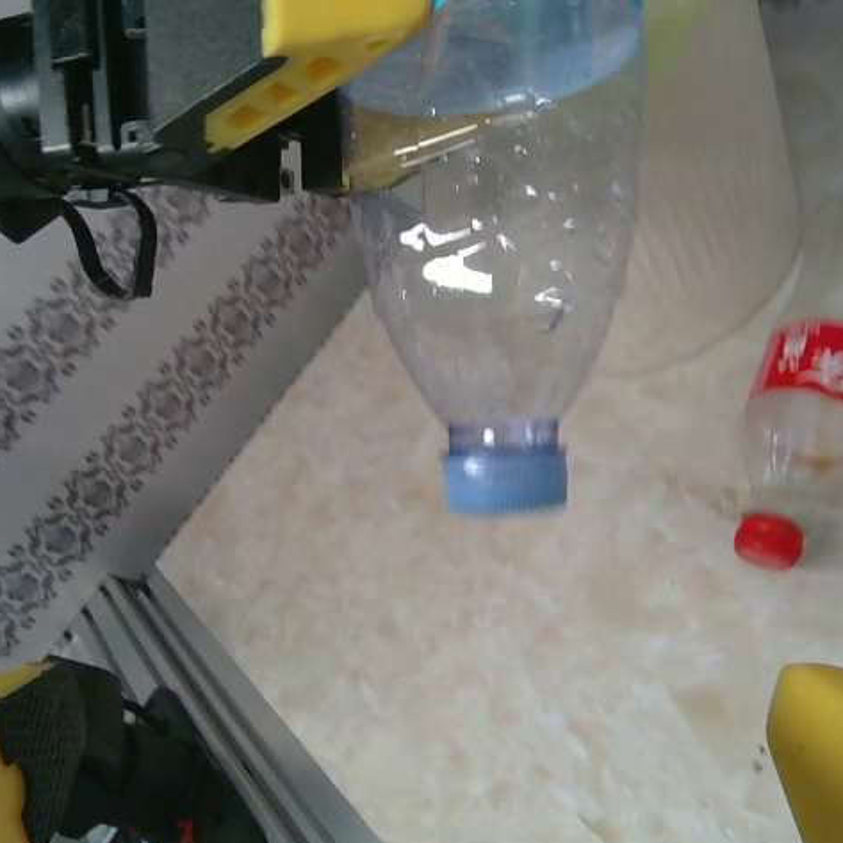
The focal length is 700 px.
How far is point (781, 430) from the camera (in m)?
0.372
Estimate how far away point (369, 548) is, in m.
0.555
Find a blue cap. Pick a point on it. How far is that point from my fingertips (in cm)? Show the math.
Where the fingertips would meet: pixel (425, 700), depth: about 9.3 cm
Blue cap: pixel (507, 480), depth: about 16.5 cm
Forward = object depth - fingertip depth = 16.5 - 9.3 = 7.2 cm
Right of the fingertips: about 2.0 cm
Down from the fingertips: about -2.5 cm
Total distance = sqrt(forward^2 + right^2 + down^2) = sqrt(7.2^2 + 2.0^2 + (-2.5)^2) = 7.9 cm
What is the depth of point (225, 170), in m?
0.208
